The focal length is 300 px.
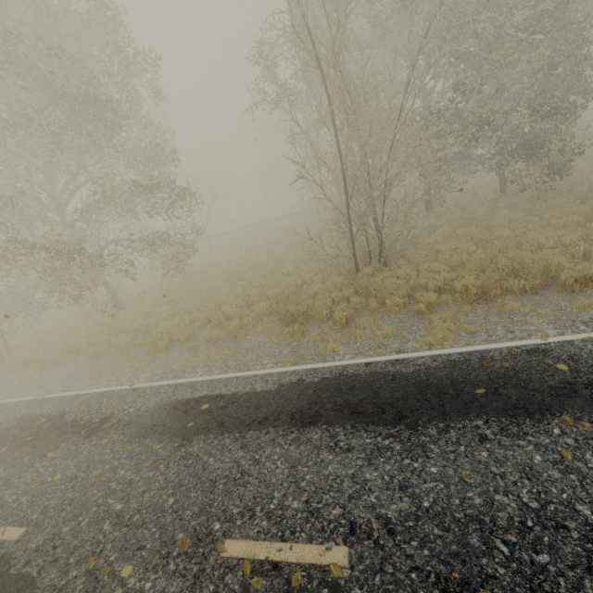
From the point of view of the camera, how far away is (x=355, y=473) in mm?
3965

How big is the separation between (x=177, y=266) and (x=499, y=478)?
51.7 ft

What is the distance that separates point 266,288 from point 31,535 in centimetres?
981

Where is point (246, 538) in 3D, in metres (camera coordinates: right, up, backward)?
(-0.60, -2.92, -3.57)

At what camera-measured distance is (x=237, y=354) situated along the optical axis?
8469mm

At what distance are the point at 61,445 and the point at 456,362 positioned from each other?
8260mm

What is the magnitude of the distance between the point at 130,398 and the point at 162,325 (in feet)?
13.4

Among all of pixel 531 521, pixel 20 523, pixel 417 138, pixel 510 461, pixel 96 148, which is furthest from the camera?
pixel 96 148

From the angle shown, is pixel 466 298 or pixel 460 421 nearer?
pixel 460 421

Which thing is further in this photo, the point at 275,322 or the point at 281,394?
the point at 275,322

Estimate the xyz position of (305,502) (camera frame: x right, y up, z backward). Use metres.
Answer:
(0.11, -2.63, -3.79)

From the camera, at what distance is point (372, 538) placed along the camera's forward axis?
10.6 ft

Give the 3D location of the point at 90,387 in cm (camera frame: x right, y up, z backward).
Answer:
(-623, -276, -896)

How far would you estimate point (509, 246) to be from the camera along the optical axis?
30.7ft

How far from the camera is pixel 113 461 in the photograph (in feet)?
17.8

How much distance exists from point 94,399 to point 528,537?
30.1 feet

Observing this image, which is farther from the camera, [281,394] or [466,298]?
[466,298]

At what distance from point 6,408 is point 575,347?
1419 cm

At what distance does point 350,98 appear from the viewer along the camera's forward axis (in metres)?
8.83

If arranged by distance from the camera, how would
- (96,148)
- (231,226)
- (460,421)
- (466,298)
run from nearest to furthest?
(460,421)
(466,298)
(96,148)
(231,226)

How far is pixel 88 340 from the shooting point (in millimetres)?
12414

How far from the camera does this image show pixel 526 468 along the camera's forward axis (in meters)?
3.46
